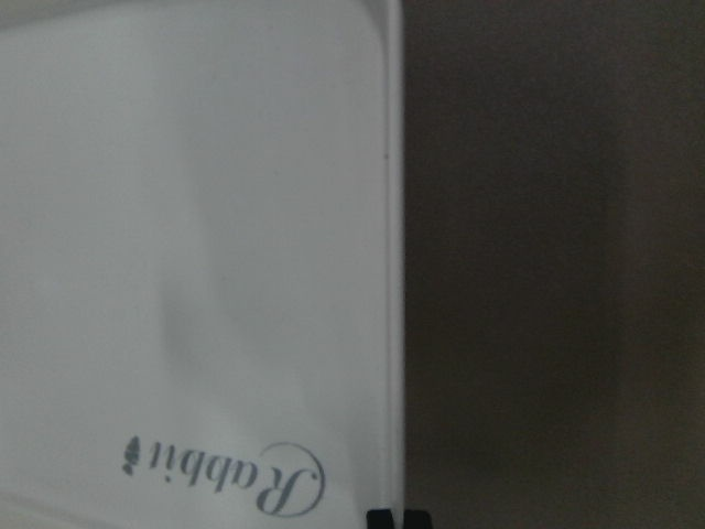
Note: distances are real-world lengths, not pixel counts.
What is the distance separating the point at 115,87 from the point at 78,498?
194 millimetres

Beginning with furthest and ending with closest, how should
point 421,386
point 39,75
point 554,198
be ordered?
1. point 39,75
2. point 421,386
3. point 554,198

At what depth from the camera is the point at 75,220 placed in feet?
0.732

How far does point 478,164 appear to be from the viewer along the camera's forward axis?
0.179 metres

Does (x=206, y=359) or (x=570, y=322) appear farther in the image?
(x=206, y=359)

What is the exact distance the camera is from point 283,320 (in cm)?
20.2

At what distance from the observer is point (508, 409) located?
7.35 inches

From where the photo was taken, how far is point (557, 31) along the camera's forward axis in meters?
0.167

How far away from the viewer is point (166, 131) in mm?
204

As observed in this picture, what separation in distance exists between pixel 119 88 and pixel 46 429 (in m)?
0.166

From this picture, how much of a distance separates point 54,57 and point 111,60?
3.0 centimetres

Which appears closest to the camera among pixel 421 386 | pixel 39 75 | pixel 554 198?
pixel 554 198

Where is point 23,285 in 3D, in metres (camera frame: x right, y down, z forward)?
(-0.155, 0.011, 0.238)

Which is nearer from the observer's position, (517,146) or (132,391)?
(517,146)

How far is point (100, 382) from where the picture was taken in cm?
23.3

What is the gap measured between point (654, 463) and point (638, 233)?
0.262 ft

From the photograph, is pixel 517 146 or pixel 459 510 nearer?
pixel 517 146

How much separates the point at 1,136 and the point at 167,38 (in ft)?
0.323

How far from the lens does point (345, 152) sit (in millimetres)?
185

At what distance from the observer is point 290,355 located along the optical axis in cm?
20.2

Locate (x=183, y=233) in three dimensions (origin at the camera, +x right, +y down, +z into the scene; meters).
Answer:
(-0.070, -0.012, 0.208)

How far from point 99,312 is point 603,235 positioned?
0.207 m

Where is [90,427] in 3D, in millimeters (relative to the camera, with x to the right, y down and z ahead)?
(-123, 77, 238)
